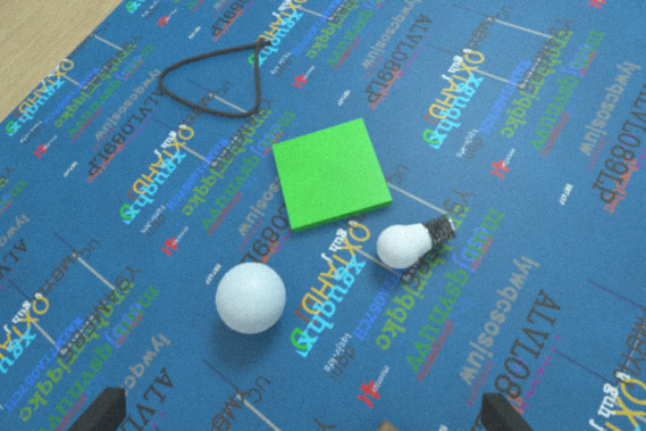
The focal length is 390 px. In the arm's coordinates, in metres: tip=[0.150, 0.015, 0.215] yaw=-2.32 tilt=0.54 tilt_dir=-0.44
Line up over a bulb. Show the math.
Bulb: pixel (413, 240)
Going straight down, the gripper lands at: (342, 389)
Offset right in the image ≈ 0.046 m
Offset up in the image ≈ 0.083 m
Image right, in the arm's axes = (cos(yaw), sin(yaw)) = (cos(-2.32), sin(-2.32)) = (-0.681, -0.732)
Image up, in the arm's axes = (-sin(yaw), cos(yaw)) = (0.732, -0.681)
Move = offset right * image right + offset up * image up = 0.046 * (-0.681, -0.732) + 0.083 * (0.732, -0.681) = (0.029, -0.090) m
Target = tip + move = (0.150, 0.015) + (0.029, -0.090) = (0.179, -0.075) m
Distance to move = sqrt(0.029^2 + (-0.090)^2) = 0.095 m
Lined up before moving (within 0.02 m)? 0.095 >= 0.02, so no
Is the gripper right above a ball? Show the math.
Ball: pixel (250, 298)
Going straight down, the gripper lands at: (342, 389)
Offset right in the image ≈ -0.048 m
Offset up in the image ≈ 0.047 m
Image right, in the arm's axes = (cos(yaw), sin(yaw)) = (cos(-2.32), sin(-2.32)) = (-0.681, -0.732)
Image up, in the arm's axes = (-sin(yaw), cos(yaw)) = (0.732, -0.681)
Move = offset right * image right + offset up * image up = -0.048 * (-0.681, -0.732) + 0.047 * (0.732, -0.681) = (0.067, 0.003) m
Target = tip + move = (0.150, 0.015) + (0.067, 0.003) = (0.217, 0.018) m
Distance to move = sqrt(0.067^2 + 0.003^2) = 0.067 m
Lined up (within 0.02 m)? 0.067 >= 0.02, so no
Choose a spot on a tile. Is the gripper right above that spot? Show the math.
Tile: pixel (330, 175)
Going straight down, the gripper lands at: (342, 389)
Offset right in the image ≈ -0.005 m
Offset up in the image ≈ 0.139 m
Image right, in the arm's axes = (cos(yaw), sin(yaw)) = (cos(-2.32), sin(-2.32)) = (-0.681, -0.732)
Image up, in the arm's axes = (-sin(yaw), cos(yaw)) = (0.732, -0.681)
Move = offset right * image right + offset up * image up = -0.005 * (-0.681, -0.732) + 0.139 * (0.732, -0.681) = (0.105, -0.091) m
Target = tip + move = (0.150, 0.015) + (0.105, -0.091) = (0.255, -0.076) m
Distance to move = sqrt(0.105^2 + (-0.091)^2) = 0.139 m
Lined up (within 0.02 m)? 0.139 >= 0.02, so no
